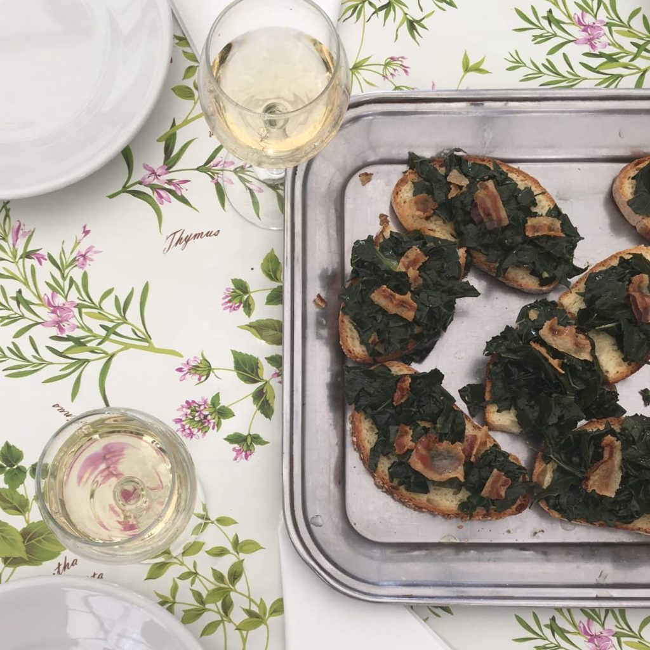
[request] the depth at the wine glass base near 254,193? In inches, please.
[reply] 23.9 inches.
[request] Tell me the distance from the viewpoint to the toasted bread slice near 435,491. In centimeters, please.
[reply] 57.1 centimeters.
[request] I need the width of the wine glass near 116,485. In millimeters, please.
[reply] 84 millimeters.
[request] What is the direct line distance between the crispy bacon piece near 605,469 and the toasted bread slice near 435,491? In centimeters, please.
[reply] 9.5 centimeters.
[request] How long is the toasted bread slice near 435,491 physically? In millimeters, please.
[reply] 105 millimeters.
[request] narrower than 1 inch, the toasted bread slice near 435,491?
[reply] No.
